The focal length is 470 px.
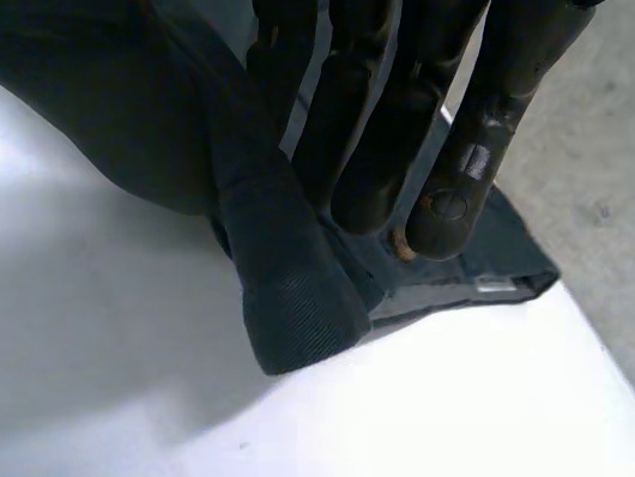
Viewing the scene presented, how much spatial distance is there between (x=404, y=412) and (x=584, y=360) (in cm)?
33.4

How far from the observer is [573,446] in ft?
1.10

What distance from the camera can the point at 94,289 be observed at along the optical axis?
14.4 centimetres

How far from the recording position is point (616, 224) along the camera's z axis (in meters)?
0.54

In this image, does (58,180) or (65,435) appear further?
(58,180)

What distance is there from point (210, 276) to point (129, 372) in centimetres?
5.1

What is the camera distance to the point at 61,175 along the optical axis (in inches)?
6.21

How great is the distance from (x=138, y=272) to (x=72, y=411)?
50mm

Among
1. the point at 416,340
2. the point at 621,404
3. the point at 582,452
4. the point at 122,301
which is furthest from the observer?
the point at 621,404

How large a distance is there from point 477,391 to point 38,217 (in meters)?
0.24

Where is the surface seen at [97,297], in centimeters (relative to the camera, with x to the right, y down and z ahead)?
(-6.8, 1.9, 14.3)

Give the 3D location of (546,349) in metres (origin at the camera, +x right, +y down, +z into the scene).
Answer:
(0.194, 0.094, 0.408)

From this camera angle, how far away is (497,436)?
265 millimetres

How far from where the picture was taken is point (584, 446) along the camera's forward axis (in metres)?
0.35

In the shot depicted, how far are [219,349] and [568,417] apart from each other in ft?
1.01

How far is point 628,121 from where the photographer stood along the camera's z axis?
519 mm

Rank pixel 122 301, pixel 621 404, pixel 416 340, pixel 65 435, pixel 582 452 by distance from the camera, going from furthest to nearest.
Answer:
pixel 621 404 > pixel 582 452 > pixel 416 340 > pixel 122 301 > pixel 65 435

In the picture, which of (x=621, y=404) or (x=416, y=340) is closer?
(x=416, y=340)

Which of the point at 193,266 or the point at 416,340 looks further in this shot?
the point at 416,340

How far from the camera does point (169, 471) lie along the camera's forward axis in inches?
5.21

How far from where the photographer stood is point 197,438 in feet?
0.47

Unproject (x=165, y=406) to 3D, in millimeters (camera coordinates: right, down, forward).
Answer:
(-46, 52, 141)

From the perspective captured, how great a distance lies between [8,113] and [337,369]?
16.0cm
